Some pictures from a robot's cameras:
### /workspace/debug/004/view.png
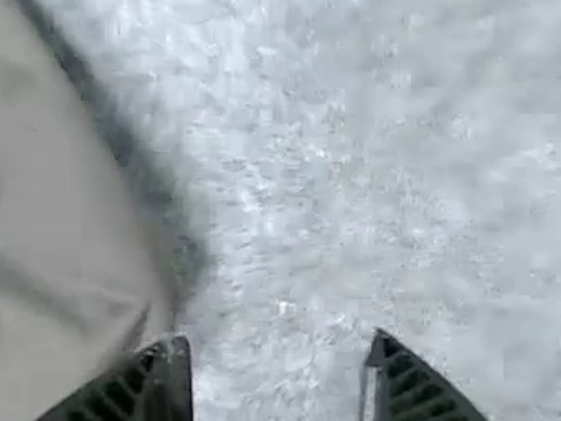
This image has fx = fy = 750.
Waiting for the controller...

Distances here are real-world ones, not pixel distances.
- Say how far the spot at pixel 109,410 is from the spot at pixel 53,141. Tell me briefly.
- 0.109 m or so.
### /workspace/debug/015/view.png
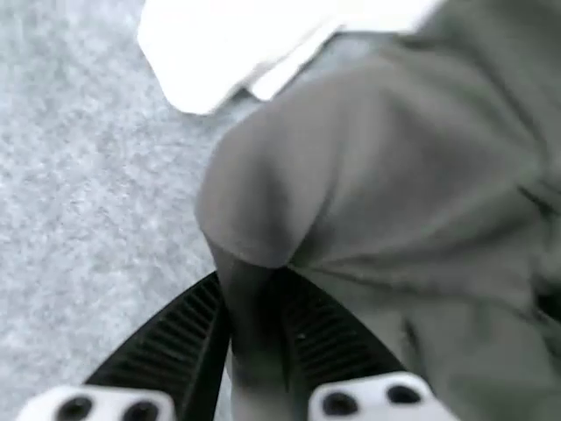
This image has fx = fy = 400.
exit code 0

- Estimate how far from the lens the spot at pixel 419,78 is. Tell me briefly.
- Its depth is about 0.105 m.
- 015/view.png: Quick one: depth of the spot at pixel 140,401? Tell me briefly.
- About 0.071 m.
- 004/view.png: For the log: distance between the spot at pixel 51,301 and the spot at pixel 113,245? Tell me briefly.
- 0.024 m
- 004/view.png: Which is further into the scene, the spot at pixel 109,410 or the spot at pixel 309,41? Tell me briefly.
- The spot at pixel 309,41.
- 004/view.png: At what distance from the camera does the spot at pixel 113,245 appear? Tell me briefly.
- Roughly 0.205 m from the viewpoint.
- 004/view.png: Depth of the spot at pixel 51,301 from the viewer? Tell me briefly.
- Around 0.206 m.
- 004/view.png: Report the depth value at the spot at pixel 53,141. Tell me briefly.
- Looks like 0.199 m.
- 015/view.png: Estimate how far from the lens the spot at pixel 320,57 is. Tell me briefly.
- About 0.109 m from the camera.
